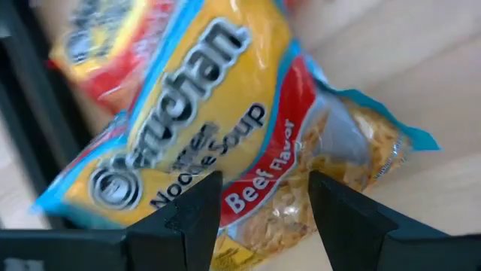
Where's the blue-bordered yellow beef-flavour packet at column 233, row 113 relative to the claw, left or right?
Left.

